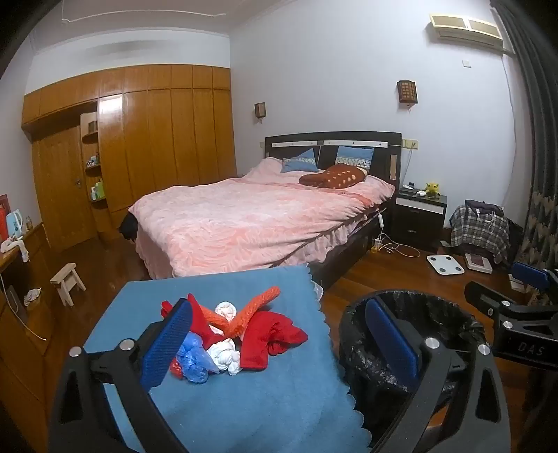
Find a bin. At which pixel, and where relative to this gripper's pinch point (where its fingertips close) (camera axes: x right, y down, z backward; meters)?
[453,313], offset (0.431, 0.153, -0.241)

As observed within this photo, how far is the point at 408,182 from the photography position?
1.810 m

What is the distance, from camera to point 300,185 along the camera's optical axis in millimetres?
1787

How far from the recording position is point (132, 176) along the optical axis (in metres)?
2.391

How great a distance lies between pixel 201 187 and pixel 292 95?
174.1 centimetres

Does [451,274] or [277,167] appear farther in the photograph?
[277,167]

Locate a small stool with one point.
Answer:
(68, 282)

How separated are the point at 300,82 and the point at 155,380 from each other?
3007mm

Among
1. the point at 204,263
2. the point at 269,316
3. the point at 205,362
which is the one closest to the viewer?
the point at 205,362

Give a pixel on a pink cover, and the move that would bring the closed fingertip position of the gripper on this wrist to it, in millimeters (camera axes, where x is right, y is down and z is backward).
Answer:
(243, 216), offset (-168, -136, -886)

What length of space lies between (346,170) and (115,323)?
190.7 cm

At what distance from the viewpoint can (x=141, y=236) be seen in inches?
52.67

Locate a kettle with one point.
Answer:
(13,223)

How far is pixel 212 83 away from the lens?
2776mm

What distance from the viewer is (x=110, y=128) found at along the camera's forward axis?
191.4 centimetres

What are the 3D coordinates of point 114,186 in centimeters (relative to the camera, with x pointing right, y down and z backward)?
(-224.5, -69.5, -223.3)

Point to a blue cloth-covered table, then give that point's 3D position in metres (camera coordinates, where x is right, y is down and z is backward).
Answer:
(243, 400), at (-0.055, 0.257, -0.263)

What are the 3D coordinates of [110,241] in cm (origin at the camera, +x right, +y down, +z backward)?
(-237.5, 5.1, -231.8)

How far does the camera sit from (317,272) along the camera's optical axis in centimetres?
108.7

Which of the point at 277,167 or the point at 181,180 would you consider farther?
the point at 181,180

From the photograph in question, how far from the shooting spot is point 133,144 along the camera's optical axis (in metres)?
2.252

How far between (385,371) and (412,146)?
6.975 feet

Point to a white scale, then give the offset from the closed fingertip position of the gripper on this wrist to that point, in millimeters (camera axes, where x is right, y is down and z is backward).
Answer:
(445, 264), offset (1332, 182, -1196)
